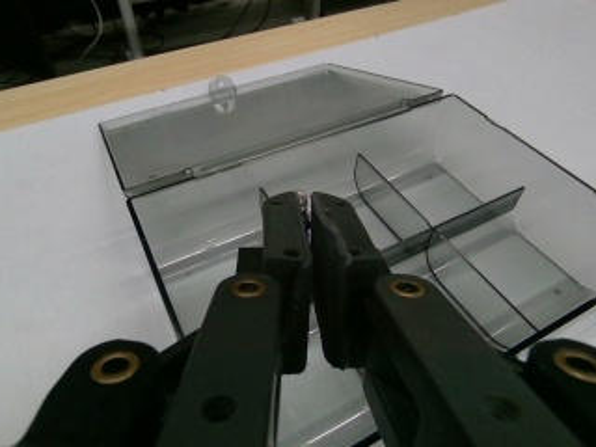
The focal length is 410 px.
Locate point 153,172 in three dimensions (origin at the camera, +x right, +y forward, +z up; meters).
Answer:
(-0.073, 0.200, 0.026)

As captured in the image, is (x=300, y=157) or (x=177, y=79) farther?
(x=177, y=79)

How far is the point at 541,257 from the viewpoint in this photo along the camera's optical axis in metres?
0.209

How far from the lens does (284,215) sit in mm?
101

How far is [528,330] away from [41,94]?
38.6cm

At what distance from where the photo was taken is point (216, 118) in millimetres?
275

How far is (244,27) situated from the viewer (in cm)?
184.0

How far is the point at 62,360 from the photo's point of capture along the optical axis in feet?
0.535

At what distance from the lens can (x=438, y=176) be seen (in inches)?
9.71

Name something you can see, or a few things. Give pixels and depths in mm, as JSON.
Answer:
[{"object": "box", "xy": [533, 200], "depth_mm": 205}]

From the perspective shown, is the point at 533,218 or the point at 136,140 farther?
the point at 136,140

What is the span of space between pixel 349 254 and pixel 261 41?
36.2 centimetres

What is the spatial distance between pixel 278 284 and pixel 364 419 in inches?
4.07

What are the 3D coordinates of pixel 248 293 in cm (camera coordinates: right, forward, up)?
(-0.9, 7.3, -1.3)

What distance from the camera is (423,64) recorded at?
0.342 metres

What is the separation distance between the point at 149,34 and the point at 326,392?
1.962 meters

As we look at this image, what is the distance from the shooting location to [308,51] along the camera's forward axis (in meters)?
0.373

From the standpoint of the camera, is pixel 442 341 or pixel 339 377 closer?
pixel 442 341
